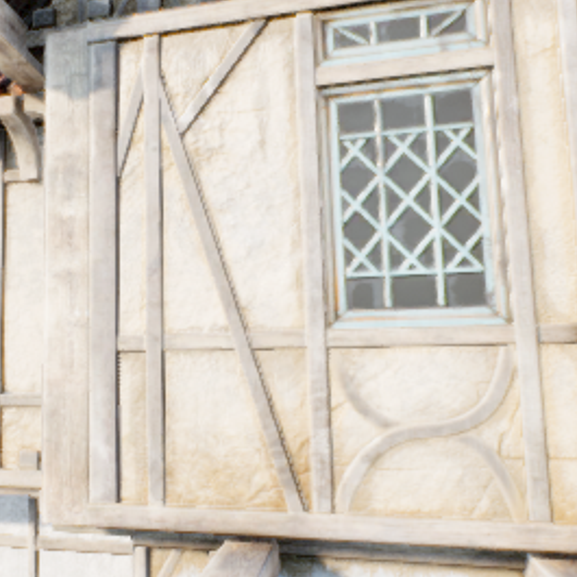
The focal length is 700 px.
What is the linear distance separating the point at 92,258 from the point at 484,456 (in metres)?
2.33

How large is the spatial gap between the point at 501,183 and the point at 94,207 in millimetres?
2211

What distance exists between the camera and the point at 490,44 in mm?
3956

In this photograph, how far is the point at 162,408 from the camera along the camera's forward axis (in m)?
3.83

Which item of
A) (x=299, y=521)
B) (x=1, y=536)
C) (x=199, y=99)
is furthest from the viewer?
(x=1, y=536)

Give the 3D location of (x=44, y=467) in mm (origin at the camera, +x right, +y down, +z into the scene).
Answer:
(-1435, 1045, 3879)

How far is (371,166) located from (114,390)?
74.2 inches

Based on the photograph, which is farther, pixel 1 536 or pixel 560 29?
pixel 1 536

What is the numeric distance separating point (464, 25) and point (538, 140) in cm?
74

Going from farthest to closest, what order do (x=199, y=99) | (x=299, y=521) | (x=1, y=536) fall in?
(x=1, y=536)
(x=199, y=99)
(x=299, y=521)

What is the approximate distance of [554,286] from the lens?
379cm

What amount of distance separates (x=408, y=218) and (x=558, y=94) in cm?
96

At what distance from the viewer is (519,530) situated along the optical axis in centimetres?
362

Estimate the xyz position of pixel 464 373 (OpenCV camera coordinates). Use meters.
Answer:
(0.84, 0.43, 3.77)

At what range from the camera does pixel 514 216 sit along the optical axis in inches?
150

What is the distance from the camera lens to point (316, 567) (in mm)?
3903

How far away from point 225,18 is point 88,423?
2484 millimetres

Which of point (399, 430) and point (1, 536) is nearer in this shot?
point (399, 430)

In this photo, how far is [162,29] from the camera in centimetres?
408

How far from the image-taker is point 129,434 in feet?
12.7

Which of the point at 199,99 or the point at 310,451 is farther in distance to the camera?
the point at 199,99

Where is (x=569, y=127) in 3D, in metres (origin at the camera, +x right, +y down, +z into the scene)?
(1.34, -0.81, 3.84)

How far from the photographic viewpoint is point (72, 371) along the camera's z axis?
3.93 metres
